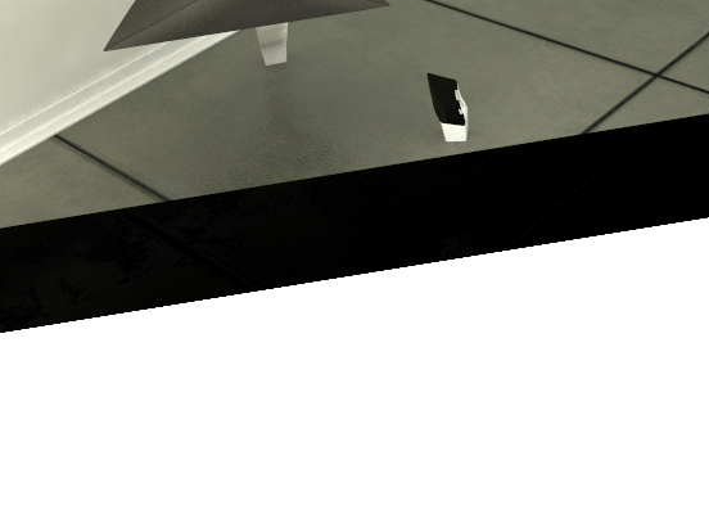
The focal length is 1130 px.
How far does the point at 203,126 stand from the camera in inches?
63.1

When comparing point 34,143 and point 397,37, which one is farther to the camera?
point 397,37

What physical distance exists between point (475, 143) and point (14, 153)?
2.12 ft

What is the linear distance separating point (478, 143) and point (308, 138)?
23cm

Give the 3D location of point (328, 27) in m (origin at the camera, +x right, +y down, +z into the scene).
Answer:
(-0.04, -0.38, 1.80)

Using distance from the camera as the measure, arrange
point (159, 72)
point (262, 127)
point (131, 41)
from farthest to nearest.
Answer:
point (159, 72)
point (262, 127)
point (131, 41)

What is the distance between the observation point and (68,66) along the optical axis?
162cm

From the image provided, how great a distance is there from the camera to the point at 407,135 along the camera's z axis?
1.55 meters

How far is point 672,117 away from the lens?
5.03ft

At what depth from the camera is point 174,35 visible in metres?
1.50

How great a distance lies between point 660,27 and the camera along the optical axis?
172cm

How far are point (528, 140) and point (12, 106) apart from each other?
0.72 meters

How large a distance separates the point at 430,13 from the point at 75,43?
567mm

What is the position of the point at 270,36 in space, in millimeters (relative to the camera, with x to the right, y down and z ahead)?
(-125, -341, 1670)

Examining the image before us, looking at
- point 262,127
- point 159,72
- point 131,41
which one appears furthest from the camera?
point 159,72

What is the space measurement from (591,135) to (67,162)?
29.9 inches

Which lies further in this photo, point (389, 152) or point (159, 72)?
point (159, 72)

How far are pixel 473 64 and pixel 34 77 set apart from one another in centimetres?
64

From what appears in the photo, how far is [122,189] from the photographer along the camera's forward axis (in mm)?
1499

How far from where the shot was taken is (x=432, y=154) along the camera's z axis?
1508 millimetres

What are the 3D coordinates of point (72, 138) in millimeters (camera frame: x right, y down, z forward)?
(-406, -184, 1605)

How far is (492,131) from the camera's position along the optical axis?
154cm

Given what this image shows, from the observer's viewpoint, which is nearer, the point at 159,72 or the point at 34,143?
the point at 34,143
